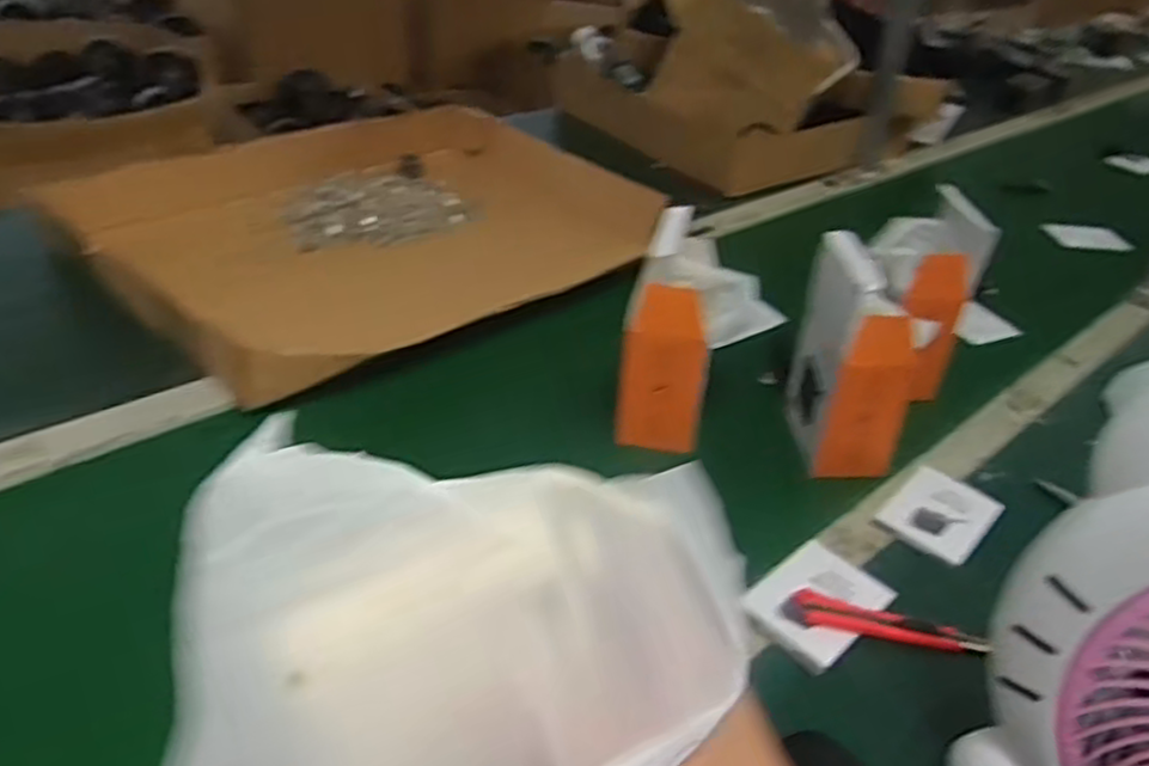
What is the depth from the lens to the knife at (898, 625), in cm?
56.2
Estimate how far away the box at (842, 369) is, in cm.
68.4
